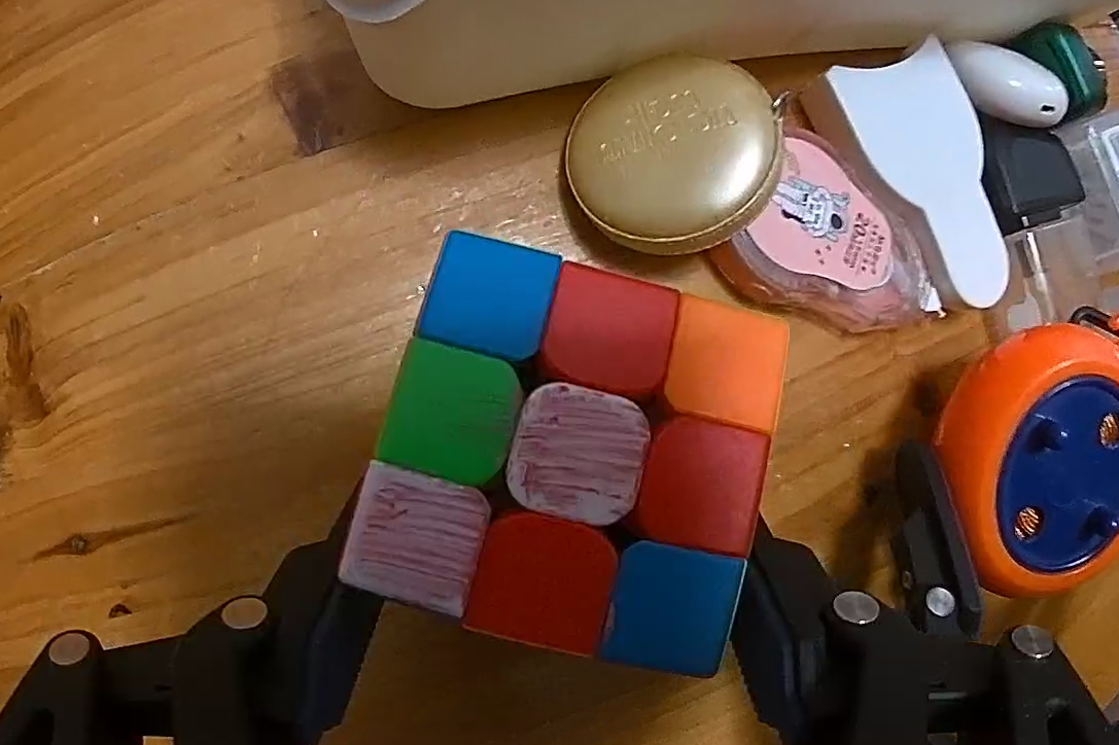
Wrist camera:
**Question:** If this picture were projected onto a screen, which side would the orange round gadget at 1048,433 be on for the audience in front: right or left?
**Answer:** Right

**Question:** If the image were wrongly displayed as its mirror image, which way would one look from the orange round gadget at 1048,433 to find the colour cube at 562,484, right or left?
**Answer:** Right

